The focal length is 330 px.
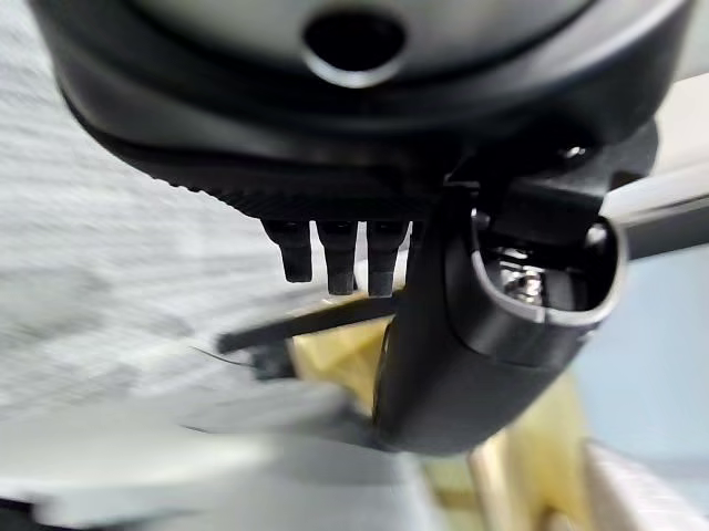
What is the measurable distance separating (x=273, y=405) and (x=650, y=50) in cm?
15.3

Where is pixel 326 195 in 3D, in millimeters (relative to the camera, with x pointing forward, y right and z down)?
(70, -9, -17)

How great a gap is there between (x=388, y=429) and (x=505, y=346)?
0.169 ft

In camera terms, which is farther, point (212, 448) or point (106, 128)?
point (212, 448)

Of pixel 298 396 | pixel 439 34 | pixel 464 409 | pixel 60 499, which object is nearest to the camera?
pixel 439 34

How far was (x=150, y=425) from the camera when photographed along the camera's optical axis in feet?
0.345

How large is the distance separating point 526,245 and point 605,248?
0.013 meters

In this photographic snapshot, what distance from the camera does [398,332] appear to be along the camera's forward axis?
78mm

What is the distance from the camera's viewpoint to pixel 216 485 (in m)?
0.127

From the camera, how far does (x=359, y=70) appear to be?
0.155 ft

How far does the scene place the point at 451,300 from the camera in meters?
0.060

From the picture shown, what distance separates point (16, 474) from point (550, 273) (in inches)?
6.98

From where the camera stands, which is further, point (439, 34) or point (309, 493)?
point (309, 493)

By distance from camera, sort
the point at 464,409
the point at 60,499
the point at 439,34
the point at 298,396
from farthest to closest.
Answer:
the point at 298,396 > the point at 60,499 > the point at 464,409 > the point at 439,34

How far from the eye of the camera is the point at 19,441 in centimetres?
13.0

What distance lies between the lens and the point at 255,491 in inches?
5.16

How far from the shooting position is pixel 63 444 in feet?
0.423

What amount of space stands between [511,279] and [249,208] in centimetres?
6.0

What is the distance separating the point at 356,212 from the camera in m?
0.081

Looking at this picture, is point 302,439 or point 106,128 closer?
point 106,128

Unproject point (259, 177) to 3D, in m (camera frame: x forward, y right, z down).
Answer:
(0.062, -0.021, -0.019)

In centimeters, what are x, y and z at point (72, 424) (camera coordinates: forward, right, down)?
(15.4, -13.8, 6.8)

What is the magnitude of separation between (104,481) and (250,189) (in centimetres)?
12.2
